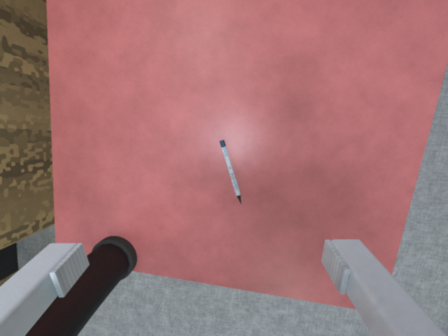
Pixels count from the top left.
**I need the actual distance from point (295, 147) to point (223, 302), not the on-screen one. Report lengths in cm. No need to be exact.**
Somewhere around 132 cm.

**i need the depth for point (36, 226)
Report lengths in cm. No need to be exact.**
56 cm from the camera.

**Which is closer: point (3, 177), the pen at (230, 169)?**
It's the pen at (230, 169).

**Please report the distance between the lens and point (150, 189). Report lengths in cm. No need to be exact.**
The depth is 40 cm.

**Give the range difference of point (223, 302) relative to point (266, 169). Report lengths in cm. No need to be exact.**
About 96 cm further away.

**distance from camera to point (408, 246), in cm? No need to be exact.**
Its depth is about 115 cm.

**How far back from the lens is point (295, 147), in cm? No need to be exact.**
It's about 36 cm away.

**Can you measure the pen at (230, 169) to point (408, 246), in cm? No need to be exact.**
Straight line: 134 cm.

